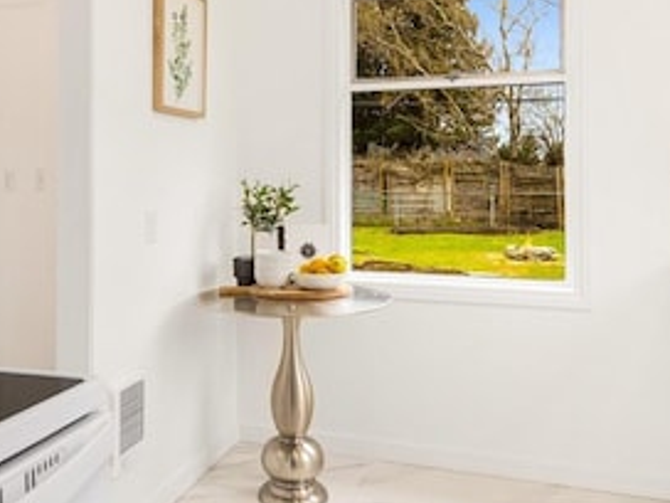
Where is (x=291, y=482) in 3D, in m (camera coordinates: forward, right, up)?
(2.95, -0.17, -0.83)

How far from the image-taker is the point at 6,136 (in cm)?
389

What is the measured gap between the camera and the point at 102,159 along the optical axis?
2350mm

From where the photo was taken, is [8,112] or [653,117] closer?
[653,117]

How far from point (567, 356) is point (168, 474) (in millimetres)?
1629

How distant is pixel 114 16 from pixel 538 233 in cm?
198

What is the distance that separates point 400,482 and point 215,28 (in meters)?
2.01

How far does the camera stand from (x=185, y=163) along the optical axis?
299 cm

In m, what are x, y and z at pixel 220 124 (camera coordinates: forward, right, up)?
(3.33, -0.51, 0.56)

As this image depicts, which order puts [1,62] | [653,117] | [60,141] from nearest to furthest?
[60,141], [653,117], [1,62]

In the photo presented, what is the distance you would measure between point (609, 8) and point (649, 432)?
5.39ft

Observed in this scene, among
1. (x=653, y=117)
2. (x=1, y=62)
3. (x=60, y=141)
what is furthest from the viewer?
(x=1, y=62)

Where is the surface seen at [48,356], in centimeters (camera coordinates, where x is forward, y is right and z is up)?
(396, -150, -54)

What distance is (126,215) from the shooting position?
8.29ft

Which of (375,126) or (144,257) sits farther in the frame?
(375,126)

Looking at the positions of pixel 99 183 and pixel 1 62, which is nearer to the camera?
pixel 99 183

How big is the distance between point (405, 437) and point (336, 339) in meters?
0.49

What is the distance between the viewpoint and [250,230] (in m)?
3.44

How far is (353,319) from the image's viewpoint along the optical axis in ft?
11.5

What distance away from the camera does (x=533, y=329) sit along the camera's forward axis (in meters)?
3.32

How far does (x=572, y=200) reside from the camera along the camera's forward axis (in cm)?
325

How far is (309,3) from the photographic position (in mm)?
3401

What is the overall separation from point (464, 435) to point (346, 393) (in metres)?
0.51
